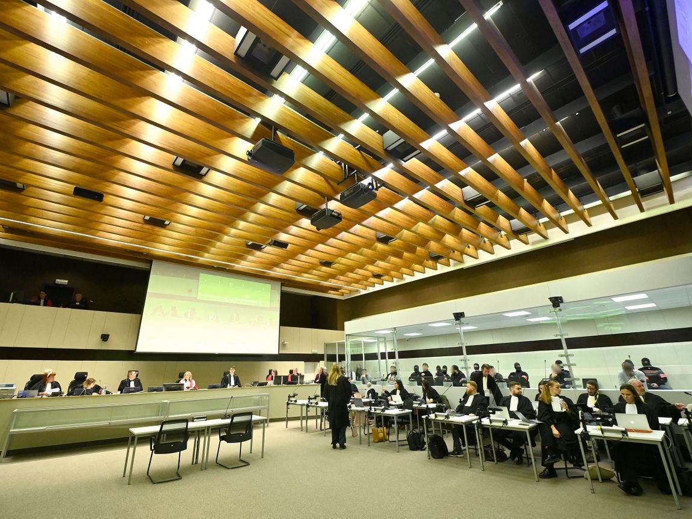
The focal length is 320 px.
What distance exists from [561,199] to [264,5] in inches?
277

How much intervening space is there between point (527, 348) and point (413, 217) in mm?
4356

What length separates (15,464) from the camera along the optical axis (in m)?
5.89

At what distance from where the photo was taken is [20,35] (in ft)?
9.86

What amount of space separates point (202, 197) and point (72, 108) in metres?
2.46

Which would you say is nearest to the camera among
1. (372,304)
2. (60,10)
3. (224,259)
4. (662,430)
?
(60,10)

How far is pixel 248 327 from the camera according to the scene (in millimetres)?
10897

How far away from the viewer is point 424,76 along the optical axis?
4110 millimetres

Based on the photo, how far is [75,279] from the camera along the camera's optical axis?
1015 centimetres

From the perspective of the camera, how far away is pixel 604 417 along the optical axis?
389 cm

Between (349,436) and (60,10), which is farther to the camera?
(349,436)

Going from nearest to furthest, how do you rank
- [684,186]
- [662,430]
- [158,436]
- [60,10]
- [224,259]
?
[60,10], [662,430], [158,436], [684,186], [224,259]

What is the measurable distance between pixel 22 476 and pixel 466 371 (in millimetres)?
8619

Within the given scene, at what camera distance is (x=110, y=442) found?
24.8 ft

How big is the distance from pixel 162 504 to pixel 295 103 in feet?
16.3

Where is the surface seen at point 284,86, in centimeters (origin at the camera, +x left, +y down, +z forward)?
(68, -193, 360)

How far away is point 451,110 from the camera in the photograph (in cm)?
391

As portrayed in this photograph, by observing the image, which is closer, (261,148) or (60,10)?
(60,10)

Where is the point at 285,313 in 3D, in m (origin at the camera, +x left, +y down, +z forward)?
(2.59, 2.36, 14.04)

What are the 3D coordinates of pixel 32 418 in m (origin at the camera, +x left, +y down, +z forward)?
(5.78, 2.94, 6.12)

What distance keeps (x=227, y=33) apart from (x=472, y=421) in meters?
6.28

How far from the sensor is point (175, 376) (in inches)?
415

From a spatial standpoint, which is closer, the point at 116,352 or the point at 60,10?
the point at 60,10
